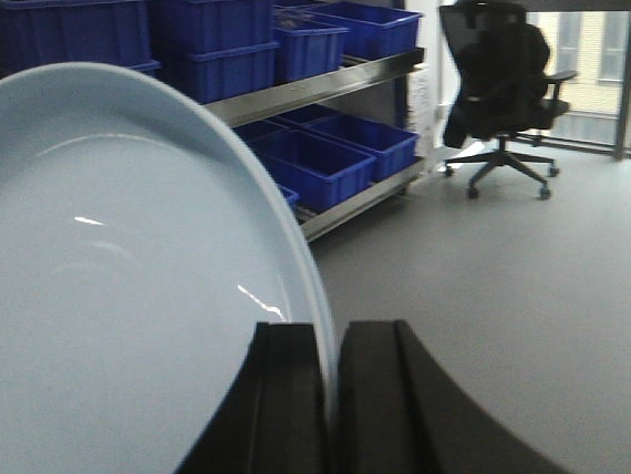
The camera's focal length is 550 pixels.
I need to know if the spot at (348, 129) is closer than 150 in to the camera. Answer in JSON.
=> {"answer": true}
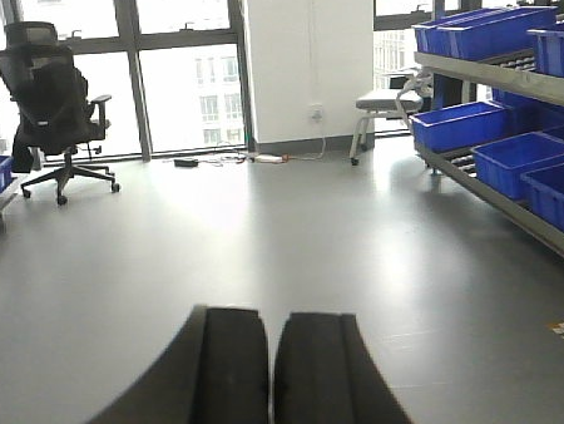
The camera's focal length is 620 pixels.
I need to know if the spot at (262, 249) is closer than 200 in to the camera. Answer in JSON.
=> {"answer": true}
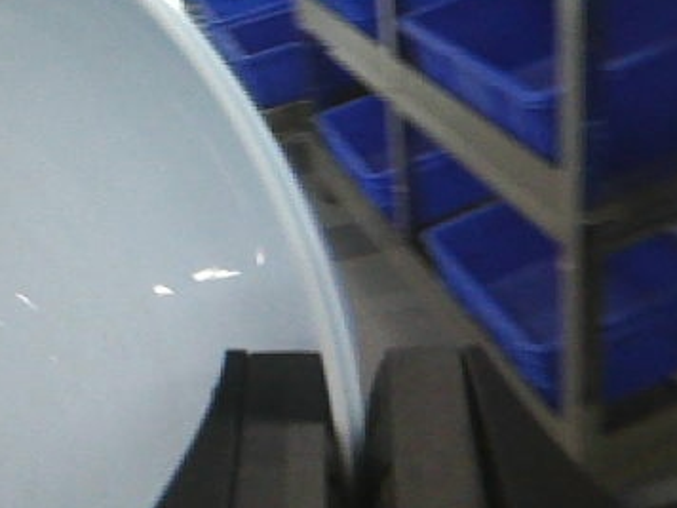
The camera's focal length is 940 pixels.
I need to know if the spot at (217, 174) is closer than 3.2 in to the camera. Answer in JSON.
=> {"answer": false}
